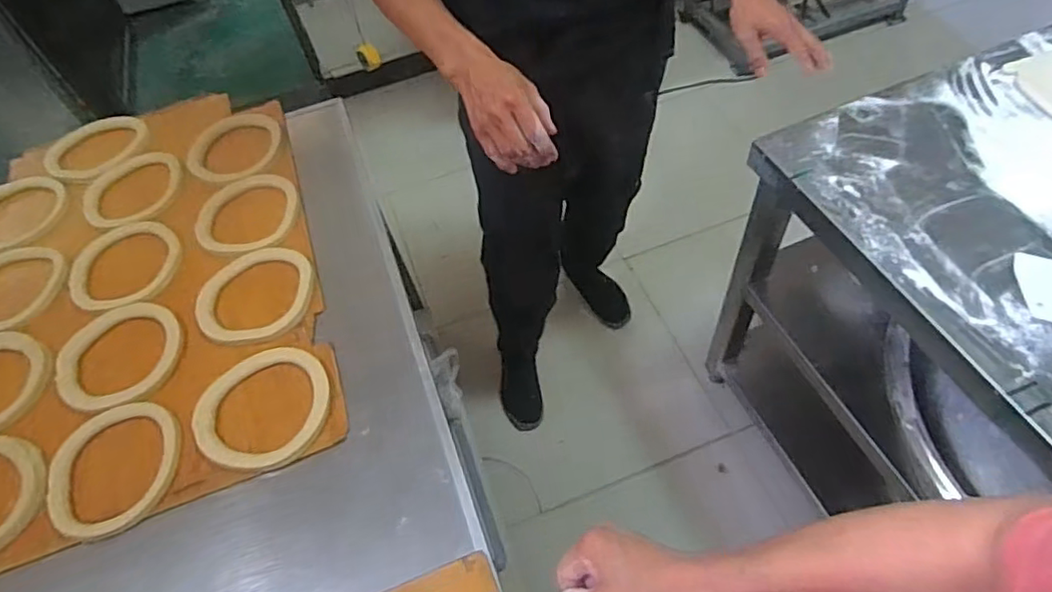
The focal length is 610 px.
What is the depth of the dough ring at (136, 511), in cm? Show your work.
Edge pixels: (113, 407), (113, 534)
Real size ≈ 15.2 cm
Size in pixels = 534 - 407 = 127 px
Depth = focal length · real size / size in pixels = 610 · 15.2 / 127 = 73.0 cm
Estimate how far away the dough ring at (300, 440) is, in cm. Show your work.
Edge pixels: (193, 411), (329, 411)
Real size ≈ 16.9 cm
Size in pixels = 329 - 193 = 136 px
Depth = focal length · real size / size in pixels = 610 · 16.9 / 136 = 75.8 cm
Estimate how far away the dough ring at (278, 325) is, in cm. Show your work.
Edge pixels: (197, 295), (312, 295)
Real size ≈ 16.0 cm
Size in pixels = 312 - 197 = 115 px
Depth = focal length · real size / size in pixels = 610 · 16.0 / 115 = 84.9 cm
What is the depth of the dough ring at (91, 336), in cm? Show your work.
Edge pixels: (56, 388), (180, 325)
Real size ≈ 18.8 cm
Size in pixels = √((180 - 56)² + (388 - 325)²) = 139 px
Depth = focal length · real size / size in pixels = 610 · 18.8 / 139 = 82.5 cm
